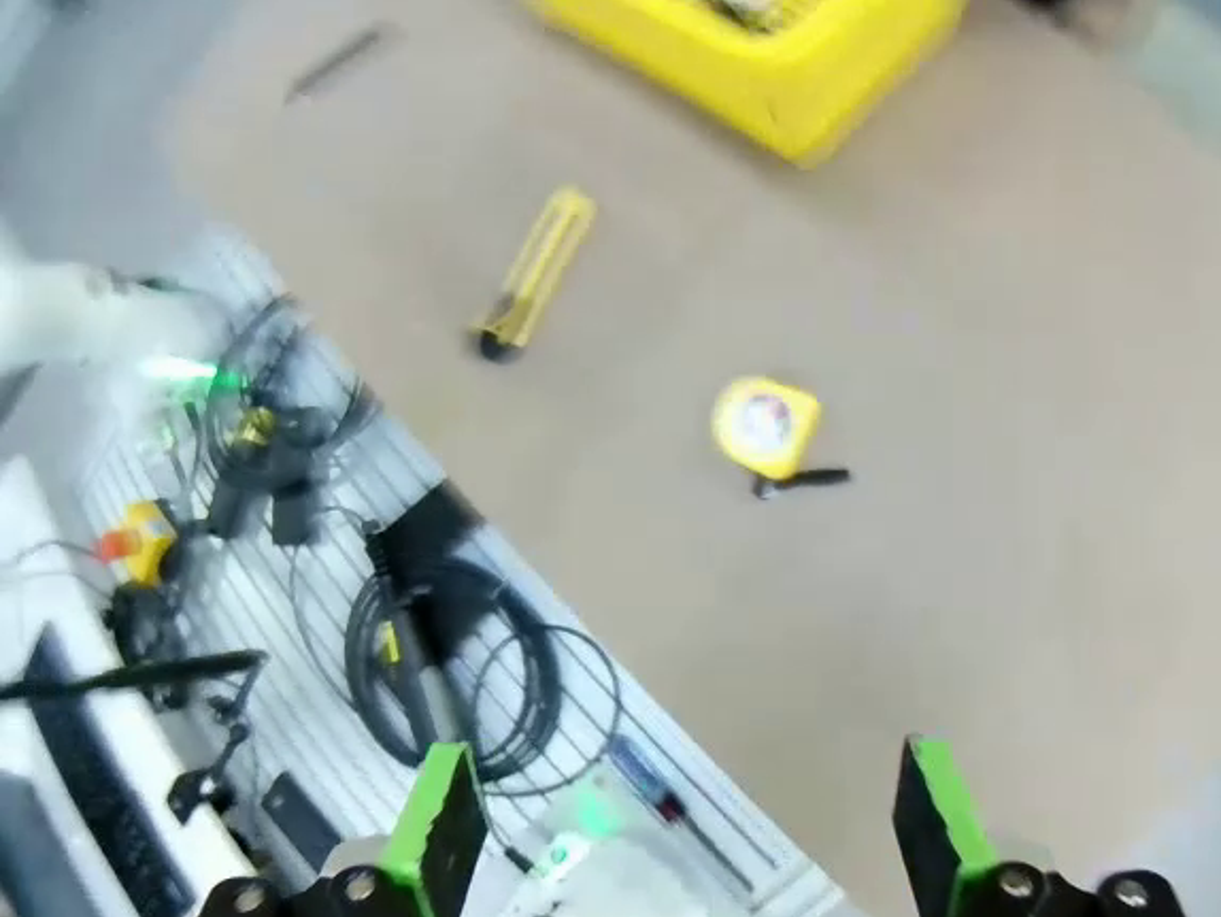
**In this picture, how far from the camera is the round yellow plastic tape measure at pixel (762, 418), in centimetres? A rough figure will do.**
50

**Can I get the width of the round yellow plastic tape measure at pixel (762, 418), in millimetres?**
66

